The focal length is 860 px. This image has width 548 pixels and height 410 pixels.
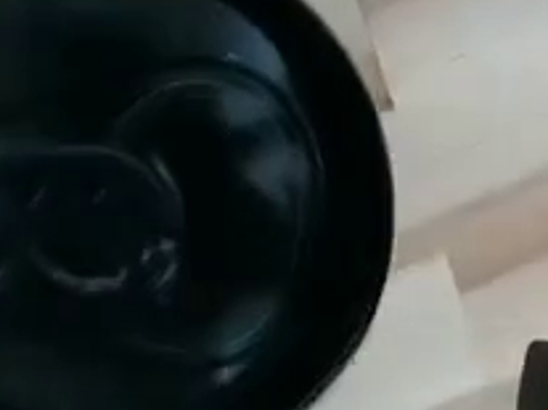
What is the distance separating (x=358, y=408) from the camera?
0.267 metres

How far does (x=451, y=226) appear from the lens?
0.847 feet

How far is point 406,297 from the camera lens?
0.857ft

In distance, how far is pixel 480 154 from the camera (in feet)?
0.834

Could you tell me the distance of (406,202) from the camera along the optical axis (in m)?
0.254

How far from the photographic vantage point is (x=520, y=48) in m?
0.249

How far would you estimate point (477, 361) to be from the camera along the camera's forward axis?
270mm

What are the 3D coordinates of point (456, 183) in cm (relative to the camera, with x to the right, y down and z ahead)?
(5.0, -0.6, 25.5)

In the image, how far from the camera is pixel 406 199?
25.4cm

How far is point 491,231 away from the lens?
0.261 metres
